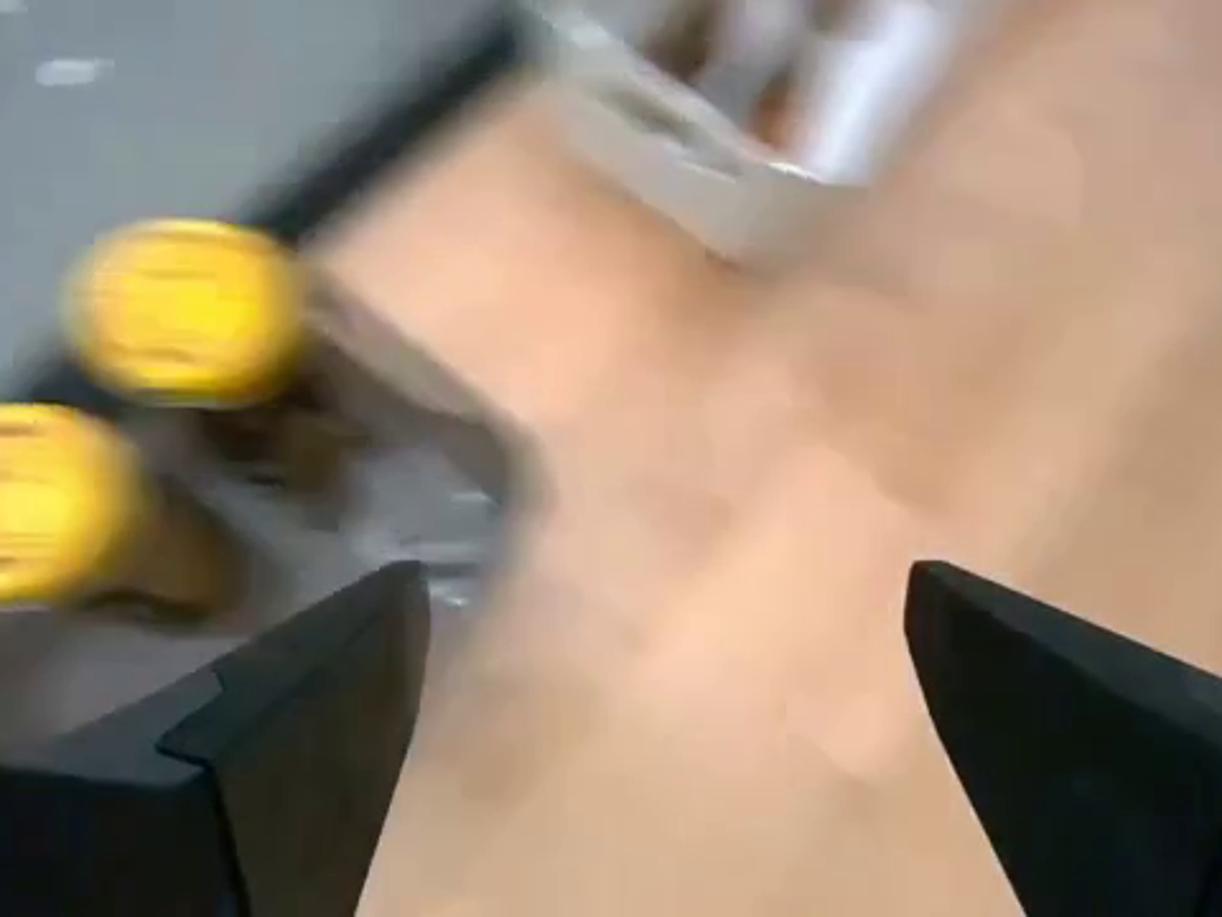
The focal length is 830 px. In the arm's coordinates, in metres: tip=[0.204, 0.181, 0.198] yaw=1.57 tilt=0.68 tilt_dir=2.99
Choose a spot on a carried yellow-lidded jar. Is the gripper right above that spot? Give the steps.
Carried yellow-lidded jar: pixel (19, 520)
Where the gripper would land: (551, 695)
Error right in the picture ≈ -0.130 m
Error up in the picture ≈ 0.031 m
Picture right, in the arm's axes = (cos(yaw), sin(yaw)) = (cos(1.57), sin(1.57)) = (0.001, 1.000)
Picture up, in the arm's axes = (-sin(yaw), cos(yaw)) = (-1.000, 0.001)
Move = error right * picture right + error up * picture up = -0.130 * (0.001, 1.000) + 0.031 * (-1.000, 0.001) = (-0.031, -0.130) m
Target = tip + move = (0.204, 0.181) + (-0.031, -0.130) = (0.173, 0.051) m
Length of the move = sqrt((-0.031)^2 + (-0.130)^2) = 0.134 m
Lined up (within 0.02 m)? 0.134 >= 0.02, so no
